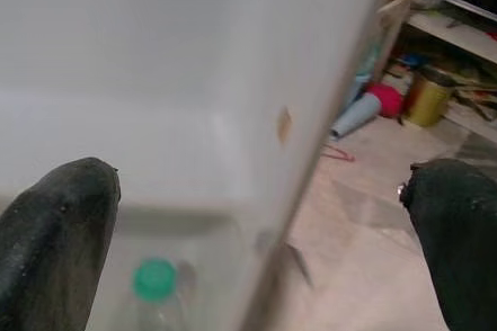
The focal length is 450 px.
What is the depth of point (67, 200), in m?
0.073
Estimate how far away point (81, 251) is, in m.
0.077
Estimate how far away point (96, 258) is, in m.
0.086
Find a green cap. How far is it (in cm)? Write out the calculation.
Position in the image: (153, 285)
Edge pixels: (133, 280), (175, 280)
Apparent size = 175 - 133 = 42 px
Real size: about 2.9 cm
Depth = focal length * real size / apparent size = 450 * 2.9 / 42 = 31.1 cm
